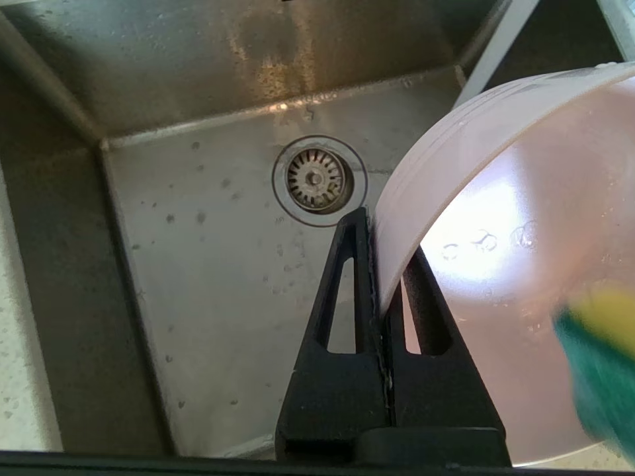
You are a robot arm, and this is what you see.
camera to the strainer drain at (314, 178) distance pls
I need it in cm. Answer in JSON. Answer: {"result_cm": 53.6}
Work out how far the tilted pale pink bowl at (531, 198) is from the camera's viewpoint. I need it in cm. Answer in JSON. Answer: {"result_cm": 16.1}
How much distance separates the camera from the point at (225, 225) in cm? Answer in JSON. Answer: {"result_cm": 50.6}
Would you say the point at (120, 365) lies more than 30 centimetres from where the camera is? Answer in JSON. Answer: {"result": true}
